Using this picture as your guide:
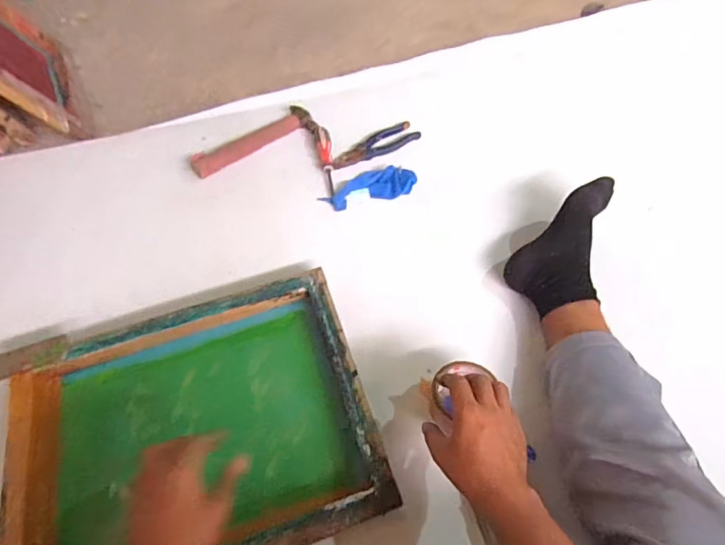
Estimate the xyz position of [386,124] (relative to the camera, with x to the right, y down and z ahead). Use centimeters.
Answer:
(4.8, -30.3, 92.2)

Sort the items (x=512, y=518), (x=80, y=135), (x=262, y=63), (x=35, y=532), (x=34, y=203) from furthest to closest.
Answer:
(x=262, y=63)
(x=80, y=135)
(x=34, y=203)
(x=35, y=532)
(x=512, y=518)

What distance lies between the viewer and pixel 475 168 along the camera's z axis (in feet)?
2.866

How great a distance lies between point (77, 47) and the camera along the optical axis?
105.3cm

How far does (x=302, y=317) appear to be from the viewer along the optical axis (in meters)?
0.677

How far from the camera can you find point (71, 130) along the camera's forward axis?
893mm

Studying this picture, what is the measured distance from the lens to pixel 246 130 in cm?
91.0

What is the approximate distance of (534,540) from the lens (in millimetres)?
395

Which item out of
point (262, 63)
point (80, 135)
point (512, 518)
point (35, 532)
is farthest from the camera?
point (262, 63)

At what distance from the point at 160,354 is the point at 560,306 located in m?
0.589

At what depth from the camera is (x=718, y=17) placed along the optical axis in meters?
1.155

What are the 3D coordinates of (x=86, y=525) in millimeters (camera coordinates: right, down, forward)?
(-337, 309, 551)

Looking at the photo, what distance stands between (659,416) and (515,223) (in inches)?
15.13

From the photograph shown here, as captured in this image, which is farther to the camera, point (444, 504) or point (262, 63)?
point (262, 63)

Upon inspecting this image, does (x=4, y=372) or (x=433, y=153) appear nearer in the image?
(x=4, y=372)

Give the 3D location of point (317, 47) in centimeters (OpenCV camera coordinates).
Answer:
(-11.5, -57.7, 115.7)

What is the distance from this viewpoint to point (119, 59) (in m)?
1.070

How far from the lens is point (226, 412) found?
0.628m

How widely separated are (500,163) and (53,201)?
82.1 centimetres

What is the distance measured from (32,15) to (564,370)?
1.391 m

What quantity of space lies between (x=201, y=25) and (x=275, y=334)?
3.121 feet

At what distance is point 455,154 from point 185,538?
757 millimetres

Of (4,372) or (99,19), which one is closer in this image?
(4,372)
